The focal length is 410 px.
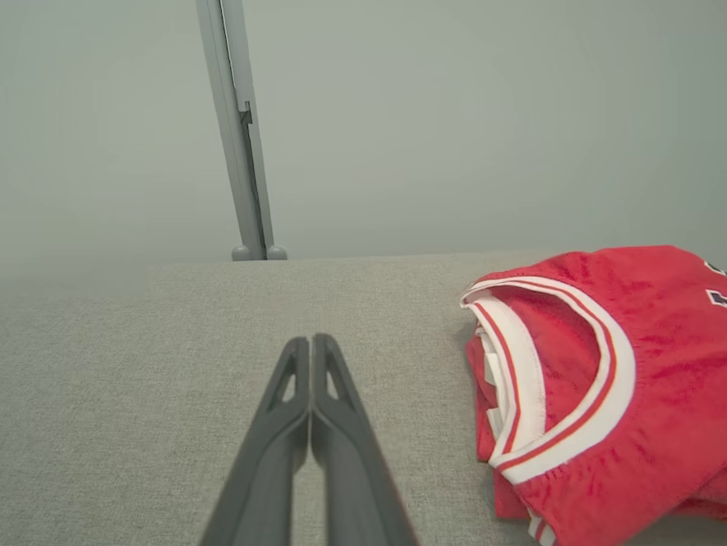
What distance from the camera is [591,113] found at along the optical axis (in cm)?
70.6

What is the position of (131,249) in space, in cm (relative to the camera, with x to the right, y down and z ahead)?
(-48.7, -5.2, 79.4)

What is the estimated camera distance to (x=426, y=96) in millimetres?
686

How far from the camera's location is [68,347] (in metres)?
0.315

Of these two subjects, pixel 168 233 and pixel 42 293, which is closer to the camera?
pixel 42 293

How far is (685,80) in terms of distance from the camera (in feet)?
2.246

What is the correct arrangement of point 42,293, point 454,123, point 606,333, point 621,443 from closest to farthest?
1. point 621,443
2. point 606,333
3. point 42,293
4. point 454,123

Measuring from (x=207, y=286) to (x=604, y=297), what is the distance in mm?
343

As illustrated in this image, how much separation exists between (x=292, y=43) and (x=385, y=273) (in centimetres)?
42.2

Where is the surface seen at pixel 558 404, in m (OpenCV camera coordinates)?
(0.107, 0.073, 0.235)

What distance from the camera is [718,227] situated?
2.618ft

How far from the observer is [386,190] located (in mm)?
755

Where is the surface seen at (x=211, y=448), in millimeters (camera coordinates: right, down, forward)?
(-95, 109, 234)

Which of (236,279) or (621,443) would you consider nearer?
(621,443)

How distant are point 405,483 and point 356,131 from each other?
1.965 ft

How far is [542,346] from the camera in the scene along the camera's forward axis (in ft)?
0.856

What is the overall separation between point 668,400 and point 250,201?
69.6 cm

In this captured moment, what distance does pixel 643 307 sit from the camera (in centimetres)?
25.9

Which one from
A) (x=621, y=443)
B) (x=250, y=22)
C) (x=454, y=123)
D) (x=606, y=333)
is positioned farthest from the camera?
(x=454, y=123)

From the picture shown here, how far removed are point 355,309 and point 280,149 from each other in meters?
0.444

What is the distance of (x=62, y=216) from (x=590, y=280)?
2.946ft

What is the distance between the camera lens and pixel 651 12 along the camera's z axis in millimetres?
642

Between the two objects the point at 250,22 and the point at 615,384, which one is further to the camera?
the point at 250,22
